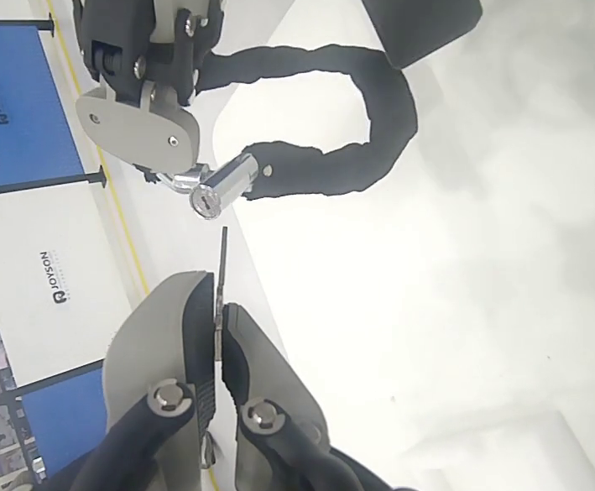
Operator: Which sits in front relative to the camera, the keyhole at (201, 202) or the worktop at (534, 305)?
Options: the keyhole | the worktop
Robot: the keyhole
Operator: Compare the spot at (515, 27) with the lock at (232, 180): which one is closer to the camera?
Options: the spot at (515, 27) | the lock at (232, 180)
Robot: the lock at (232, 180)
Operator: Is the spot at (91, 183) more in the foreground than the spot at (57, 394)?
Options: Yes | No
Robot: No
